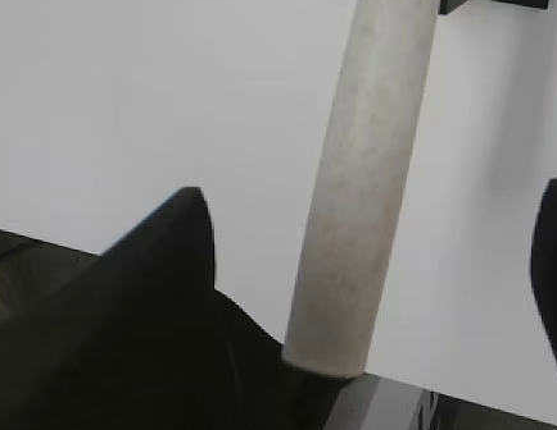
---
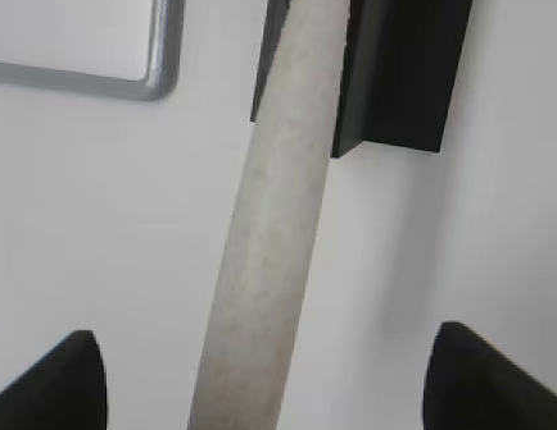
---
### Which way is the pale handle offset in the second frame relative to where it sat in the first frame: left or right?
Left.

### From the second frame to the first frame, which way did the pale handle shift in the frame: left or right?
Right.

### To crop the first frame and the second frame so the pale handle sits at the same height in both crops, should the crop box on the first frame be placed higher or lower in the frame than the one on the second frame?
Higher.

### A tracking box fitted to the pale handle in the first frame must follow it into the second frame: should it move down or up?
Down.

